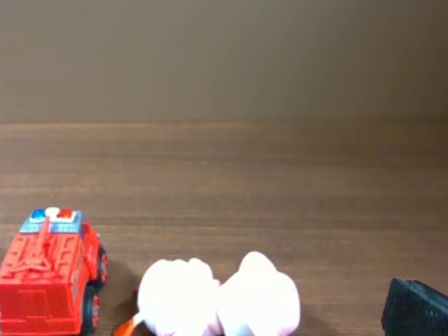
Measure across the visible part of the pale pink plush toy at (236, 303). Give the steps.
True size ≈ 10.5 cm
Endpoints: (139, 294), (299, 310)
Size in the image = √((299 − 139)² + (310 − 294)²) = 161 px
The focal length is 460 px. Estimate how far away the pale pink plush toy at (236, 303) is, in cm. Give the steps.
Depth = focal length × true size / size in the image = 460 × 10.5 / 161 = 30.0 cm
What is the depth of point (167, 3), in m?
0.58
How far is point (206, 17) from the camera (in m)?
0.59
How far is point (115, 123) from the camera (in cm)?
63.9
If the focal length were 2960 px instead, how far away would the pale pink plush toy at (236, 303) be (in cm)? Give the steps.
Depth = focal length × true size / size in the image = 2960 × 10.5 / 161 = 193.0 cm
